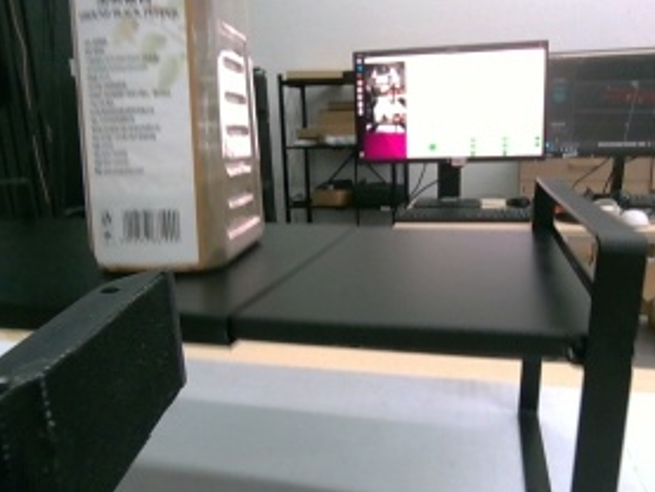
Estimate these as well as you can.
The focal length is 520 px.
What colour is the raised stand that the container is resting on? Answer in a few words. It's black.
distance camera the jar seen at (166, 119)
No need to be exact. 25 centimetres
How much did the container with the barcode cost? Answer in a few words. Can't tell from the photo.
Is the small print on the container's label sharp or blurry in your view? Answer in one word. Blurry
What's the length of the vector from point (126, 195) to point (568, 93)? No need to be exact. 159 centimetres
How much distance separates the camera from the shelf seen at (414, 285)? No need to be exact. 23 centimetres
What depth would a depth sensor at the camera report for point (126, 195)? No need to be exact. 26 centimetres
